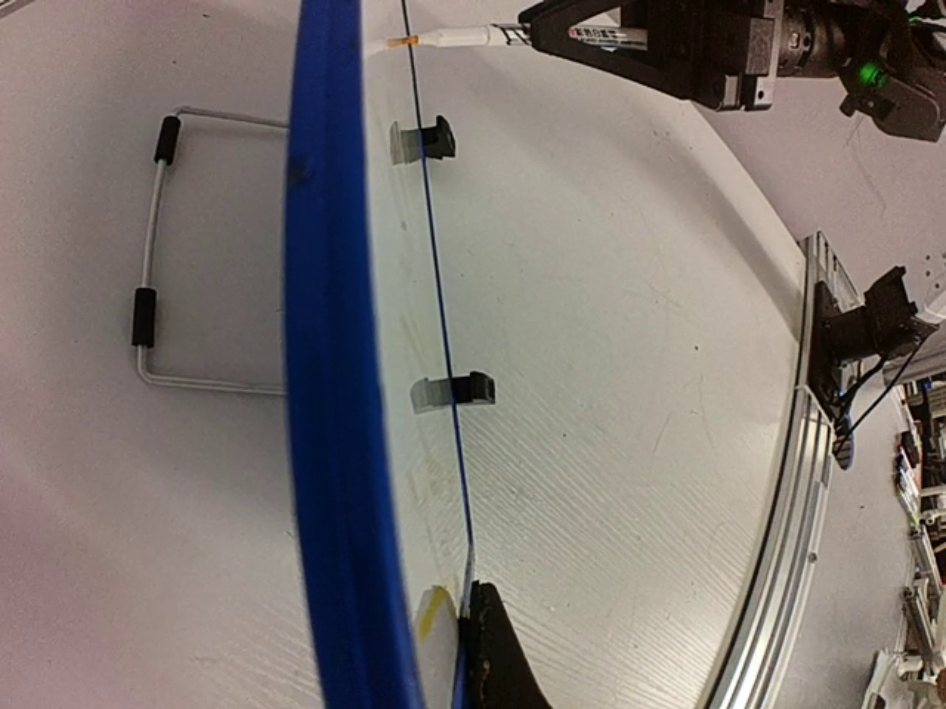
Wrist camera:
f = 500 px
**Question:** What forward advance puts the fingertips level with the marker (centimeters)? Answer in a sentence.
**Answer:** To be level with the marker, the gripper must still advance 15.1 cm.

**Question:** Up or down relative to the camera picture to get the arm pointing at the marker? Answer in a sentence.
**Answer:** To line up on the marker, the camera view shows the gripper should go up.

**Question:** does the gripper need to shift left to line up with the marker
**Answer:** no

